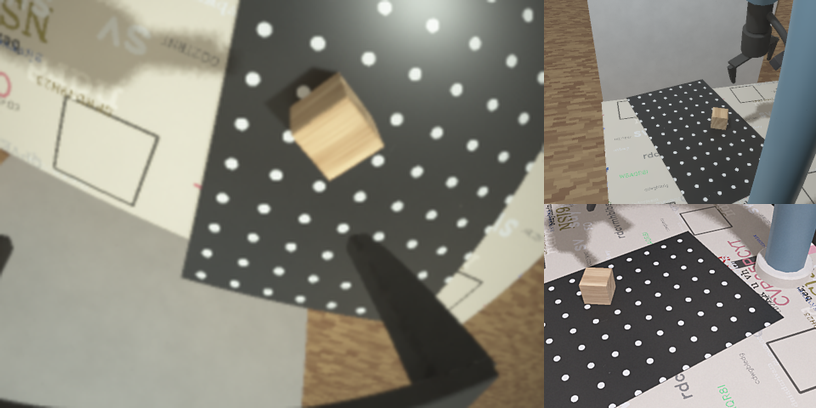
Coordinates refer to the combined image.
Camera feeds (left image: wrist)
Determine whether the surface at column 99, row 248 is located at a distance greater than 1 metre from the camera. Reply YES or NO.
NO
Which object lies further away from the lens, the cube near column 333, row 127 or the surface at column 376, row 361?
surface at column 376, row 361
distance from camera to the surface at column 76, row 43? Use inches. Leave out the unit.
8.4
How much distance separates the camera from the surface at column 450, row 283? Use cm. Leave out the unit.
35.0
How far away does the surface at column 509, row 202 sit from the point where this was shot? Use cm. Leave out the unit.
28.2
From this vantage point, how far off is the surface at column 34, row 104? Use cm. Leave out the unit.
24.4
